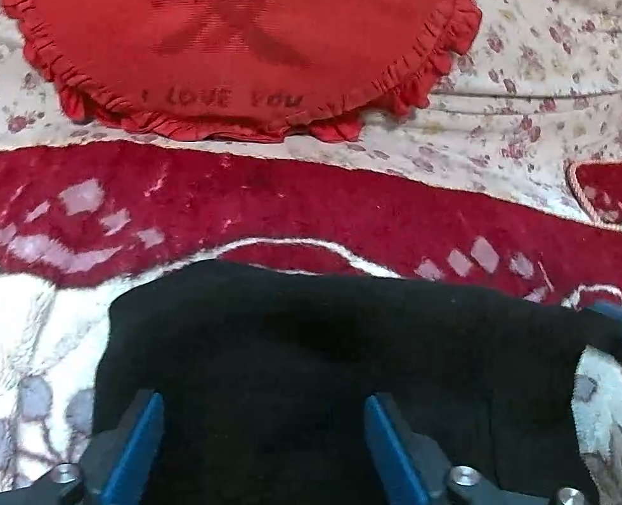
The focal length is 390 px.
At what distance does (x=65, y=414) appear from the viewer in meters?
0.133

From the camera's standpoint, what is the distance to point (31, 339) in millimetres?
145

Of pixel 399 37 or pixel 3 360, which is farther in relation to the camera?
pixel 399 37

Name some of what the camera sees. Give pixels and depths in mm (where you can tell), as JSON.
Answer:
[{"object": "red heart-shaped pillow", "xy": [238, 6], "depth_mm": 248}, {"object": "black pants", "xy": [321, 360]}]

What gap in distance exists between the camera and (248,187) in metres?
0.247

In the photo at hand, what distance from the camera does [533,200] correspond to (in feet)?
1.297

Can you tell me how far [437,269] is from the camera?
238 millimetres

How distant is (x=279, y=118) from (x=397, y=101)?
131 mm

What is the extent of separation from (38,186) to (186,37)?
153 millimetres

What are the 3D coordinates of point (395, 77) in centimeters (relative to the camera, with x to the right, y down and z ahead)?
(7.9, -16.0, 32.7)

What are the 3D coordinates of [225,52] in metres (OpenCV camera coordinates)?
(-0.061, -0.158, 0.271)

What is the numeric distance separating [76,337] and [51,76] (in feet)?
0.974

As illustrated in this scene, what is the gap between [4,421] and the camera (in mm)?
119

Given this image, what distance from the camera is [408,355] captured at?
134 millimetres

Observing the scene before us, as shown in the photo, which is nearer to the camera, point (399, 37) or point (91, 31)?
point (91, 31)

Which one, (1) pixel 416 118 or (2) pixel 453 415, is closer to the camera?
(2) pixel 453 415

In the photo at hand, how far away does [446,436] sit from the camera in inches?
5.06

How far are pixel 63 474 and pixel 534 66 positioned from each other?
1.950ft
